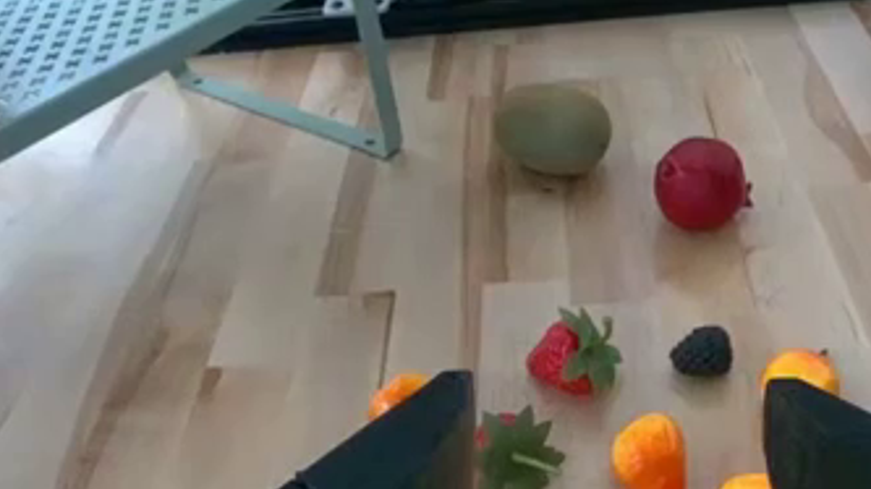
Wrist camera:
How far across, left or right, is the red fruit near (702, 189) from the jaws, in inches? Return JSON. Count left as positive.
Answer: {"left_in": -2.7}
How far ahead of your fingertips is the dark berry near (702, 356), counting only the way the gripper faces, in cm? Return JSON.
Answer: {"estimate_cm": 23.2}
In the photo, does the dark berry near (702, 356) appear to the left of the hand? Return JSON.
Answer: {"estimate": false}
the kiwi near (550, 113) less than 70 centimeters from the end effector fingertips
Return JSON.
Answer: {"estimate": true}
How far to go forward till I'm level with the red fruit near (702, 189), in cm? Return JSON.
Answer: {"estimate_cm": 31.4}
